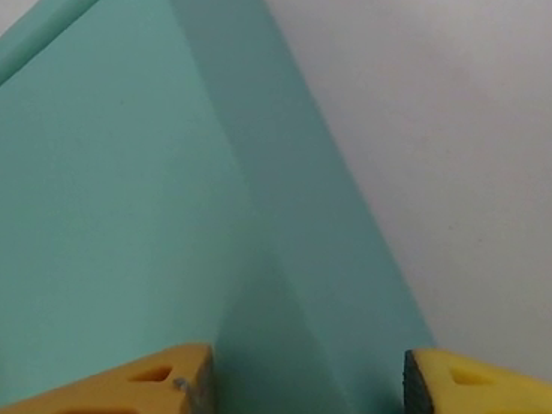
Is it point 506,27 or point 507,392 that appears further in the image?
point 506,27

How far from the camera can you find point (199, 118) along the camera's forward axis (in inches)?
3.87

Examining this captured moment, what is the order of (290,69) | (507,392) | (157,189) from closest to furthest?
1. (507,392)
2. (157,189)
3. (290,69)

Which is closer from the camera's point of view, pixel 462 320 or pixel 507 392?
pixel 507 392

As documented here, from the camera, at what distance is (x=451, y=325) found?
0.117 m

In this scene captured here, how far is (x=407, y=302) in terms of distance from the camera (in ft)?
0.388

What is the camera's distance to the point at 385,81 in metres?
0.122

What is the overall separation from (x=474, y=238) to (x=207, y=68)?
6.1 centimetres

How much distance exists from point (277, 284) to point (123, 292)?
33mm

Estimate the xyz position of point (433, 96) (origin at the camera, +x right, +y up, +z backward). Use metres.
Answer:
(0.032, 0.023, -0.117)

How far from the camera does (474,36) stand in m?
0.112

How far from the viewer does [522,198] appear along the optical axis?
0.109 metres

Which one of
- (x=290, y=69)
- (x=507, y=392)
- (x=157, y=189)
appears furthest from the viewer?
(x=290, y=69)

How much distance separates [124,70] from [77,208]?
28 mm

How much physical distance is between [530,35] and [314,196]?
0.170ft

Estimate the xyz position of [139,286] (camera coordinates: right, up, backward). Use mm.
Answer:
(-24, -14, -108)

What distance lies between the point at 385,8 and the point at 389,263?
0.054 metres

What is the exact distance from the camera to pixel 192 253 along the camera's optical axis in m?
0.101

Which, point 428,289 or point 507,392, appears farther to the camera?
point 428,289

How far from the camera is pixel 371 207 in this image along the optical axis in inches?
4.89

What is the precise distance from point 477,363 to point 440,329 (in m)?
0.035

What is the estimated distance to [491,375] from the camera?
0.080m

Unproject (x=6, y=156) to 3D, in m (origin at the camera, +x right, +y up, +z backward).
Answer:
(-0.055, 0.011, -0.123)
